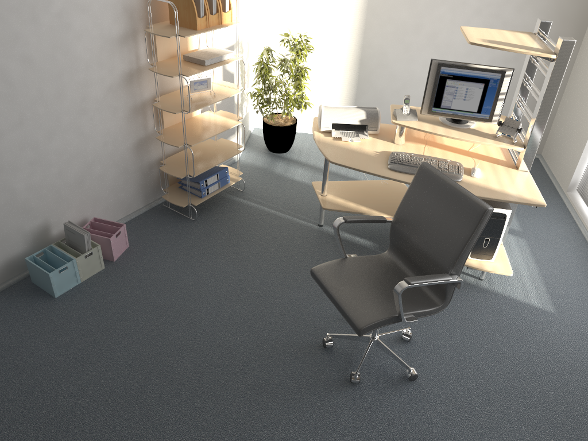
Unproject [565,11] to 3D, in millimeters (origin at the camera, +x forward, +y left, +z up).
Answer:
(4448, -2375, 1828)

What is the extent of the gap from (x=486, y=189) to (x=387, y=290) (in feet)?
3.31

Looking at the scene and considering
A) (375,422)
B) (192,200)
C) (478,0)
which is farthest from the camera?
(478,0)

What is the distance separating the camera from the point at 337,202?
3.72m

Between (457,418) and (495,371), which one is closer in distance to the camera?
(457,418)

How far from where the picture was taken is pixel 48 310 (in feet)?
10.0

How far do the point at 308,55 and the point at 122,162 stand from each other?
1966mm

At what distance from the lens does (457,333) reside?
3085 millimetres

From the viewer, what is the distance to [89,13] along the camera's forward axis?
303 cm

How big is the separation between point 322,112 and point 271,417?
207 cm

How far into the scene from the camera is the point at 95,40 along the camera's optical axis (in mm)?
3128

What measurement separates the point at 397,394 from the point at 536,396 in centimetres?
76

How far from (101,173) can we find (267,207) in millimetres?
1295

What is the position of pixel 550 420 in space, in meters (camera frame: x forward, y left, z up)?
(2.61, -1.32, -1.03)

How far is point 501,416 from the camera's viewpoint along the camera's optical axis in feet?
8.60

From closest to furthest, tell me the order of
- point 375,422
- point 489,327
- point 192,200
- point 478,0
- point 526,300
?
point 375,422, point 489,327, point 526,300, point 192,200, point 478,0

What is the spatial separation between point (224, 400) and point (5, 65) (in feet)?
6.97

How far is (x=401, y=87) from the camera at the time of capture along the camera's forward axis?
5006mm

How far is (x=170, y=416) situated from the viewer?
8.26 ft

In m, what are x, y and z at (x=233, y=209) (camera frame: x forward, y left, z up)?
(4.08, 0.48, 0.09)

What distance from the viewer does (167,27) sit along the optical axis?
3.32 metres

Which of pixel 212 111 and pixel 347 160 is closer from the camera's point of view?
pixel 347 160
